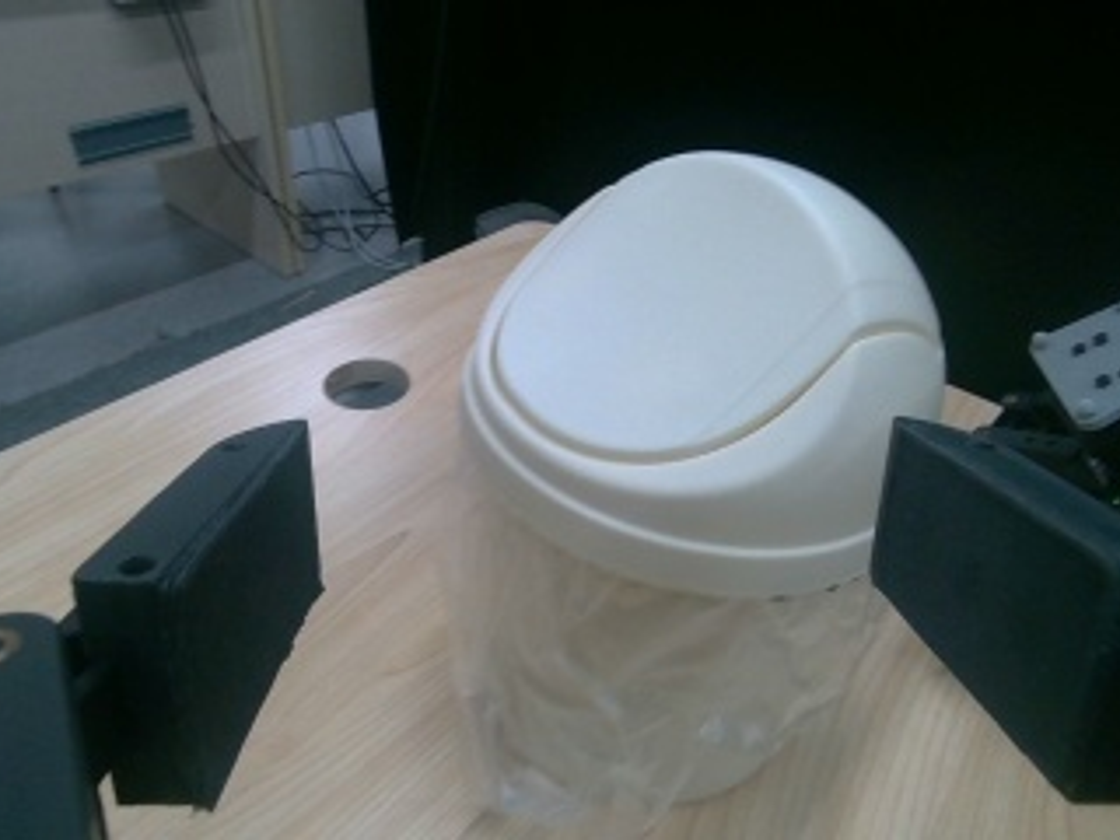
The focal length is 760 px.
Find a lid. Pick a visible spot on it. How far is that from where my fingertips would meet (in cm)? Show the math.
Where the fingertips would meet: at (583, 470), depth ~ 11.4 cm
Lid: at (712, 309), depth ~ 18.5 cm
Forward = object depth - fingertip depth = 18.5 - 11.4 = 7.1 cm
Right of the fingertips ~ 3.7 cm
Down from the fingertips ~ -3.4 cm
Total distance = sqrt(forward**2 + right**2 + down**2) = sqrt(7.1**2 + 3.7**2 + (-3.4)**2) = 8.7 cm
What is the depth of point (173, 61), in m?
1.360
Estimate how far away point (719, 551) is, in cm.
17.4
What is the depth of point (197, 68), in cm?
139.4
